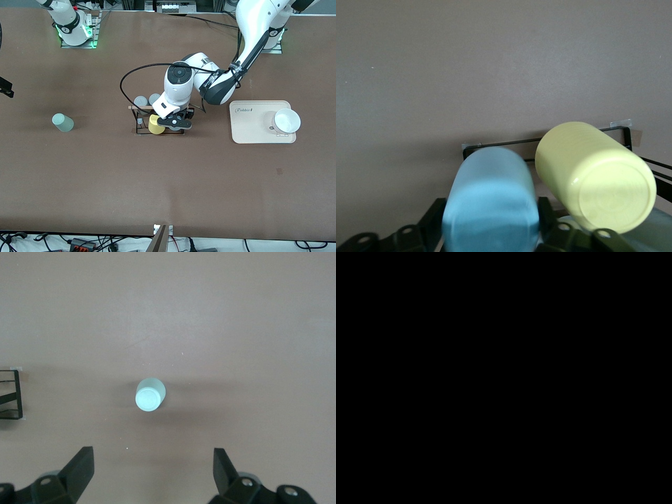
What planar move lines the claw up with the yellow cup at (596, 175), no forward motion?
(A) 7 cm right, 3 cm down
(B) 7 cm right, 3 cm up
(C) 7 cm left, 3 cm down
(D) 7 cm left, 3 cm up
(B)
From the tips of the fingers, how far is it to the light blue cup at (490, 202)?
(A) 7 cm
(B) 5 cm
(B)
